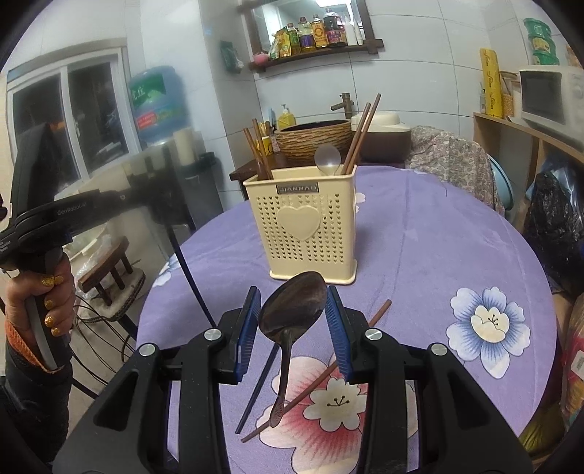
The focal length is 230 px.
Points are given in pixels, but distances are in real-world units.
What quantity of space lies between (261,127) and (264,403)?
4.478 ft

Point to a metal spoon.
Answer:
(292, 313)

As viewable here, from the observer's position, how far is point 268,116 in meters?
1.238

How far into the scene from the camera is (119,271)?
0.605m

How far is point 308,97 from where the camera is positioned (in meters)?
1.114

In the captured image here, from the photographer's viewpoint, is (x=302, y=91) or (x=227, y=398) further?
(x=302, y=91)

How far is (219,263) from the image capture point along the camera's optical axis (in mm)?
416

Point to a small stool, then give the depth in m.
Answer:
[109, 269], 0.505 m

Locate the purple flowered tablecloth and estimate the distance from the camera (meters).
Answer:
(419,256), 0.325 meters

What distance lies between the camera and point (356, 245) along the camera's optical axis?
1.259ft

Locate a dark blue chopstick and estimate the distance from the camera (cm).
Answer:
(258, 383), 21.1 cm

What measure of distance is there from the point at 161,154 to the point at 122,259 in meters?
0.492

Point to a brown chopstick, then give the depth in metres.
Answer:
[329,369], 0.212 metres

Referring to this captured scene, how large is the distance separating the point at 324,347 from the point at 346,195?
0.585ft

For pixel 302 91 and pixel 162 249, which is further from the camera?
pixel 162 249

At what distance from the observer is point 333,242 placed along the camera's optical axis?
286mm

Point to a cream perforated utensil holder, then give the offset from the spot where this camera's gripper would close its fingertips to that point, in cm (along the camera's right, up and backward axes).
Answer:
(302, 226), offset (1.1, 4.8, -15.6)

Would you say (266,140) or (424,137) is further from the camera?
(266,140)

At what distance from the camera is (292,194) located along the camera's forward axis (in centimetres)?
26.8

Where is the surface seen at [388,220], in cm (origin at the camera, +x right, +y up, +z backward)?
(19.4, 3.1, -42.8)

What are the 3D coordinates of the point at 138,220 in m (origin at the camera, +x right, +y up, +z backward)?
(-0.858, 0.081, -1.038)

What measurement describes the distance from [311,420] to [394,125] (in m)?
0.835

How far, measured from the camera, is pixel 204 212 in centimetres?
112.1
